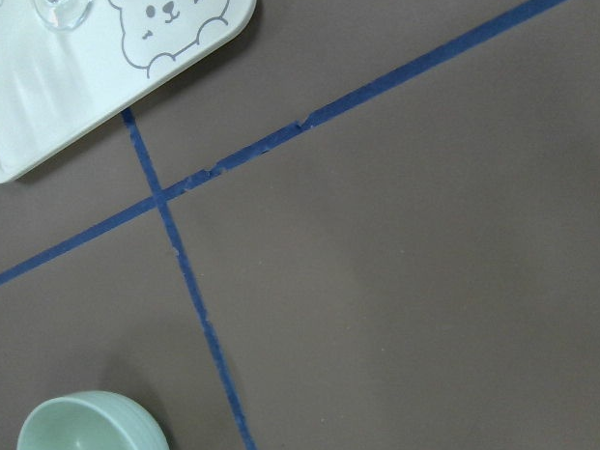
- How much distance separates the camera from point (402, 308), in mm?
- 297 mm
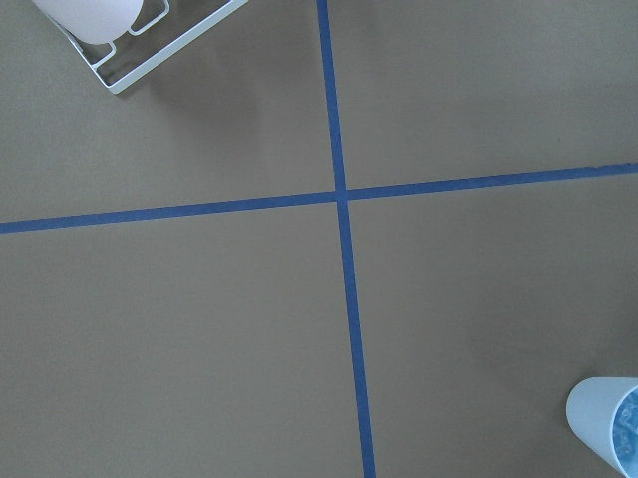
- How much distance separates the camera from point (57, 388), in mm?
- 411 mm
